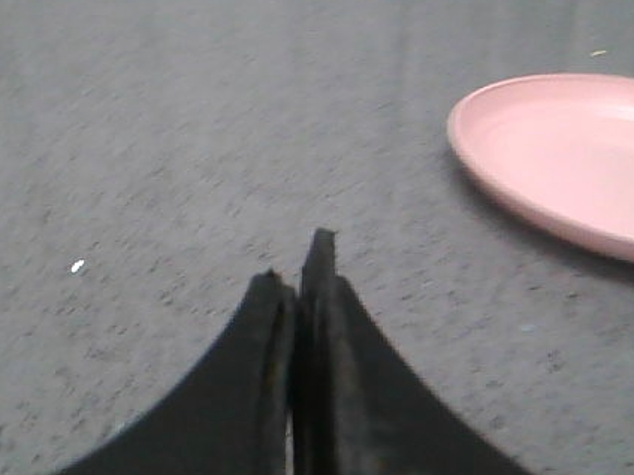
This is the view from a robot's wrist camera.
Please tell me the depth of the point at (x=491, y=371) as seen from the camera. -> 11.3 inches from the camera.
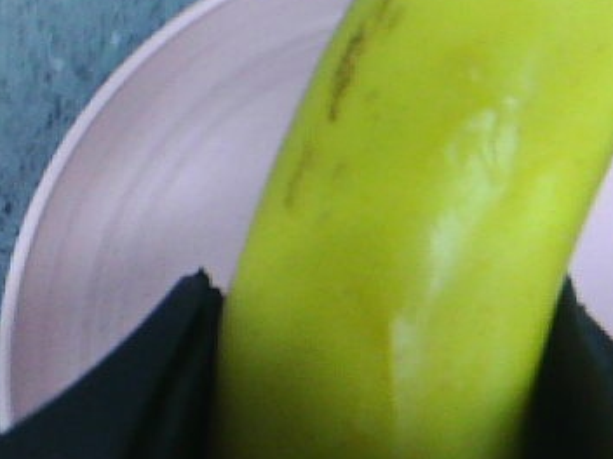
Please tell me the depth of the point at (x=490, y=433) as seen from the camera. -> 3.9 inches from the camera.
